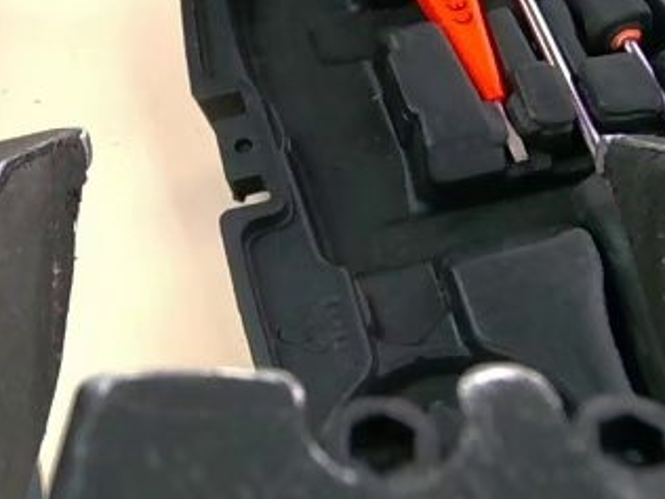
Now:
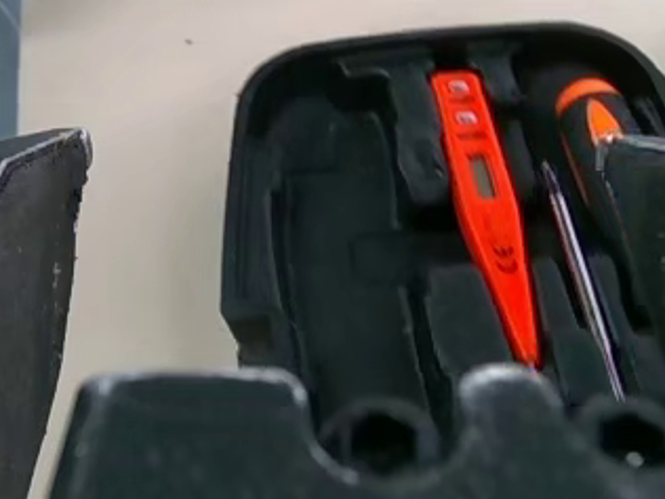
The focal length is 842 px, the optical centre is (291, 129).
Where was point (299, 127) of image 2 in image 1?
out of view
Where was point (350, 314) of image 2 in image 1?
[318, 91]
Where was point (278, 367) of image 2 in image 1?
[255, 135]
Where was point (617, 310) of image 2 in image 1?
[573, 45]
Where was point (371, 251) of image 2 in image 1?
[330, 33]
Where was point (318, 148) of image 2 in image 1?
out of view
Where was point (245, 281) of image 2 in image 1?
[210, 65]
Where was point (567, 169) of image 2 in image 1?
out of view
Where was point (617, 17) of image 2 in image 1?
out of view
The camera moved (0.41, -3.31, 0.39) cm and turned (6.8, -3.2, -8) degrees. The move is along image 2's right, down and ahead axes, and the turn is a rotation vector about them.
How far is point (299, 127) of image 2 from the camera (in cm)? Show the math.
In image 1: out of view, so can't triangulate
Depth by eye ≈ 28.2 cm
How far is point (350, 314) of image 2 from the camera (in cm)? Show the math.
In image 1: (318, 91)
Lens distortion: small
Corrected for the turn = (318, 91) rotated by (-6.8, 3.2, 8) degrees = (363, 198)
Shift in y = 198 - 314 = -116 px
Pixels from centre = 198 - 129 = 69 px
Depth = (focal length * move down - pixels from centre * move ahead) / shift = (842 * (-3.31) - 69 * 0.39) / (-116) = (-2787.02 - 26.91) / (-116) = -2813.93 / (-116) = 24.3 cm
